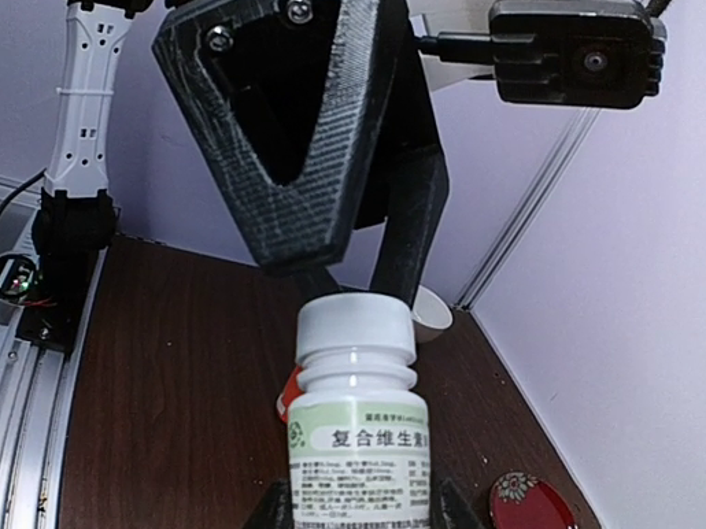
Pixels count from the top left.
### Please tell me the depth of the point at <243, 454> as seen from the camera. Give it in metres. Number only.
0.452

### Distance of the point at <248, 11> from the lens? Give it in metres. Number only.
0.096

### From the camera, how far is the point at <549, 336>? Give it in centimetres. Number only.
79.8

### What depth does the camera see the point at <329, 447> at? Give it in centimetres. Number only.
7.7

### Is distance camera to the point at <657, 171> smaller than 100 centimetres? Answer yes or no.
Yes.

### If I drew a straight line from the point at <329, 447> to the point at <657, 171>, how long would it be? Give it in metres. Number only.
0.800

